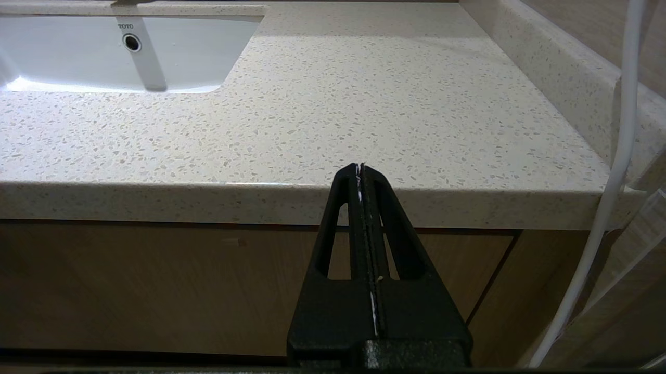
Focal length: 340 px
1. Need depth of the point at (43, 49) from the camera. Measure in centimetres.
58.5 centimetres
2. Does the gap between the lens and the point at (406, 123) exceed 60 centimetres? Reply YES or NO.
NO
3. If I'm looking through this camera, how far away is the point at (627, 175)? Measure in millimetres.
218 millimetres
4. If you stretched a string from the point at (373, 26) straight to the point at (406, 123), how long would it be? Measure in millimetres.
246 millimetres
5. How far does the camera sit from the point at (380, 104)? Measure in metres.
0.299 metres
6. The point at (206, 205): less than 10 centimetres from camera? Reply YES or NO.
NO
